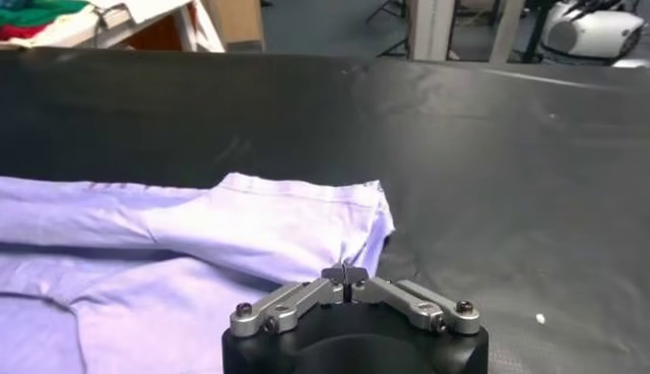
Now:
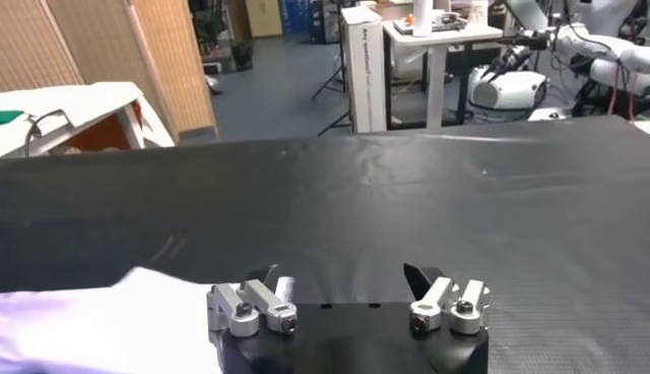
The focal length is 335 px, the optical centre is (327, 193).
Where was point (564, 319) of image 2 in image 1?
[601, 260]
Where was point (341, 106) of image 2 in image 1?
[397, 33]
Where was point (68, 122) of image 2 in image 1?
[130, 18]
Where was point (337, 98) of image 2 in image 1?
[393, 23]
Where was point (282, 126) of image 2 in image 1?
[332, 48]
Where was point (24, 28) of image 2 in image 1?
out of view
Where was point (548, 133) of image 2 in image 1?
[634, 83]
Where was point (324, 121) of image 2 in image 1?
[377, 47]
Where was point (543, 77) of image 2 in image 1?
[640, 22]
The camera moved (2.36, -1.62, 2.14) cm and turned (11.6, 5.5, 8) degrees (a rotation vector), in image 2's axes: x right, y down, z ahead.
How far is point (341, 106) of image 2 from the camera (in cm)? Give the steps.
Same point in image 1: (397, 33)
Lens distortion: small
Corrected for the turn = (397, 33) rotated by (-11.6, -5.5, -8) degrees = (344, 106)
Parallax in x = 344 - 341 = 3 px, too small to triangulate
Depth by eye ≈ 302.3 cm
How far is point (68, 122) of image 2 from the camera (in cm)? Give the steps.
Same point in image 1: (130, 18)
Lens distortion: small
Corrected for the turn = (130, 18) rotated by (-11.6, -5.5, -8) degrees = (83, 119)
Parallax in x = 83 - 68 = 15 px
Pixels from centre = 83 - 327 = -244 px
Depth = (focal length × move right - pixels from centre × move ahead) / parallax = (335 × 2.36 - (-244) × 2.14) / 15 = (790.6 - (-522.16)) / 15 = 1312.76 / 15 = 87.5 cm
